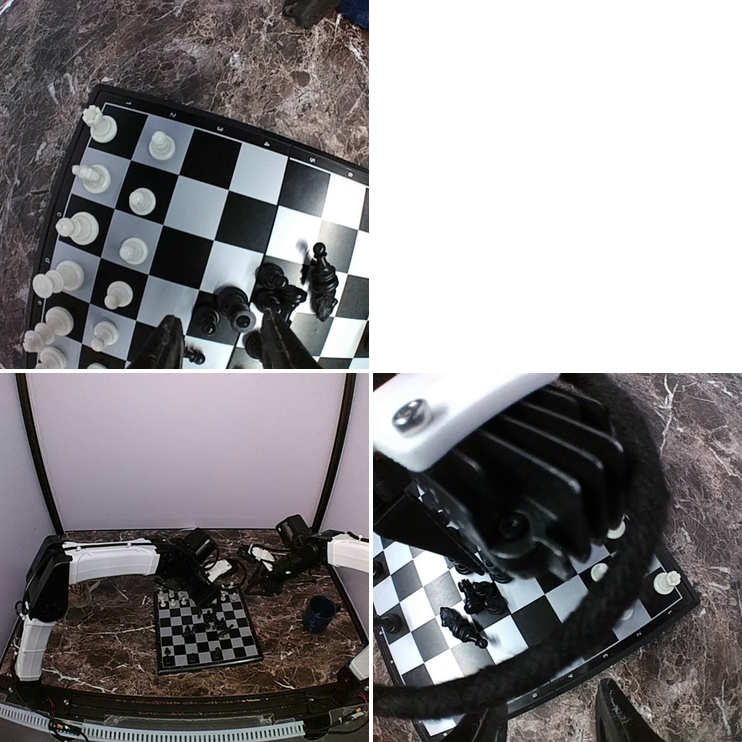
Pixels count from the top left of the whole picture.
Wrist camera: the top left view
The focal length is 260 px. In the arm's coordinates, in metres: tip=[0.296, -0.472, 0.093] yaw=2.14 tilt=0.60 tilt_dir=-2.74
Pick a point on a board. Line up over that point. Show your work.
Board: at (210, 160)
Spot straight below the gripper: (210, 292)
Gap right in the picture ≈ 0.001 m
Gap up in the picture ≈ 0.081 m
Picture right, in the arm's axes = (cos(yaw), sin(yaw)) = (cos(2.14), sin(2.14)) = (-0.539, 0.842)
Picture up, in the arm's axes = (-sin(yaw), cos(yaw)) = (-0.842, -0.539)
Move = gap right × picture right + gap up × picture up = 0.001 × (-0.539, 0.842) + 0.081 × (-0.842, -0.539) = (-0.069, -0.043) m
Target = tip + move = (0.296, -0.472) + (-0.069, -0.043) = (0.227, -0.515) m
Length of the move = √((-0.069)² + (-0.043)²) = 0.081 m
Lined up before the move (within 0.02 m)? 0.081 ≥ 0.02, so no
